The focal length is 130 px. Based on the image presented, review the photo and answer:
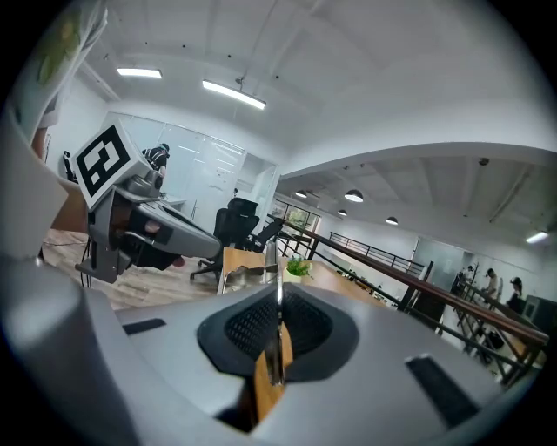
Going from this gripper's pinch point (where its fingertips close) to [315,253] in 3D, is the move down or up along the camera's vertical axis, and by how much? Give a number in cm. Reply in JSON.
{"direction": "down", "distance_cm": 43.2}

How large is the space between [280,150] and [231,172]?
146.7 cm

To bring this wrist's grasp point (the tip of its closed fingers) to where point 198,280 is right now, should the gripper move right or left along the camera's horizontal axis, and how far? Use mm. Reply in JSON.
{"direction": "left", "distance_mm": 1027}

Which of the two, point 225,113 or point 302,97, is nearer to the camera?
point 302,97

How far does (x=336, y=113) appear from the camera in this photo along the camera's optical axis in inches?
77.50

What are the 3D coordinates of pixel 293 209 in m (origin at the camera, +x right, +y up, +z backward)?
(0.629, 0.482, -6.510)

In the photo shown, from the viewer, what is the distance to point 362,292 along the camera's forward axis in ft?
2.70

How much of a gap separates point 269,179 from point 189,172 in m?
2.12

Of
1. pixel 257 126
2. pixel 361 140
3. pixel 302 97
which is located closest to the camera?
pixel 361 140

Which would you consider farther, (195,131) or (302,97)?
(195,131)

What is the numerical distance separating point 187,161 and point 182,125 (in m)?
0.95

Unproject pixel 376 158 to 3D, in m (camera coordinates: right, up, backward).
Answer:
(1.149, 0.737, -1.295)

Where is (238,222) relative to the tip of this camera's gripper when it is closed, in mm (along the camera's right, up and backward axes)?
(-449, 16, -1267)

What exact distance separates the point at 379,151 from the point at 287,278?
1588mm

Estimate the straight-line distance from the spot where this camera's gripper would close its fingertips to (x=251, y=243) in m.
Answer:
2.26

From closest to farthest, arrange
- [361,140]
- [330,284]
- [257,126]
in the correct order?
[330,284] → [361,140] → [257,126]

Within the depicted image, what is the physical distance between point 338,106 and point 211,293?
3600mm

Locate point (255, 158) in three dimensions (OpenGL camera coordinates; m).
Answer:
(-0.715, 1.672, -3.419)

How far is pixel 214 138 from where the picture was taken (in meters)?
2.73

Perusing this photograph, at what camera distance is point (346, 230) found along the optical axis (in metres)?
6.66

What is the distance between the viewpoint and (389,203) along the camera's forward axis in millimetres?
4614

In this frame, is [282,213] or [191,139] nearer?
[191,139]

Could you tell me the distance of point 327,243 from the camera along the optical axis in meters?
1.64

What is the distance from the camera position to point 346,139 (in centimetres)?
164.0

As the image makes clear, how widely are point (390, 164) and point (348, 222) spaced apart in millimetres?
4244

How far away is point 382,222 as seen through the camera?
15.710ft

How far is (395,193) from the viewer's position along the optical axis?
12.632 feet
